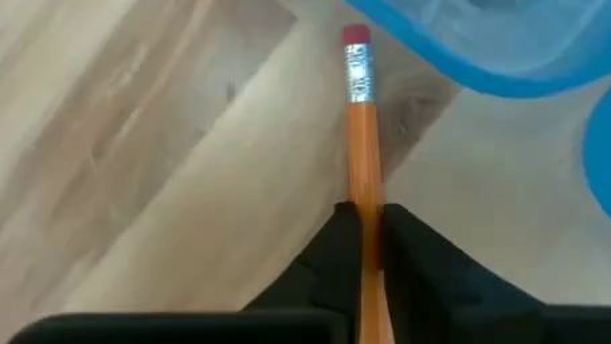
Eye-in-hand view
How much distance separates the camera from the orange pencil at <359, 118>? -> 10.6 cm
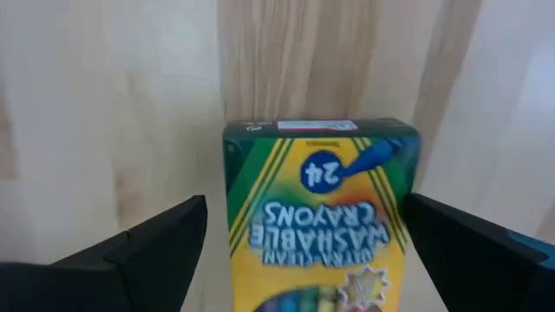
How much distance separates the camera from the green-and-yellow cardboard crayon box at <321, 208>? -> 10.6 cm
